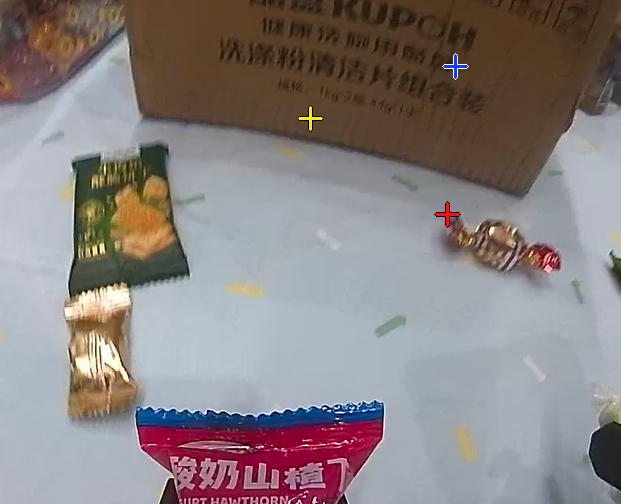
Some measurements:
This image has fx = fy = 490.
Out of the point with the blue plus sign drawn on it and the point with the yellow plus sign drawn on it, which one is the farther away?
The point with the yellow plus sign drawn on it

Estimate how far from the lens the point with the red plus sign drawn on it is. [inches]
Roughly 9.9 inches

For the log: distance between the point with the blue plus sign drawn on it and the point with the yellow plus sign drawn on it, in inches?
Roughly 3.2 inches

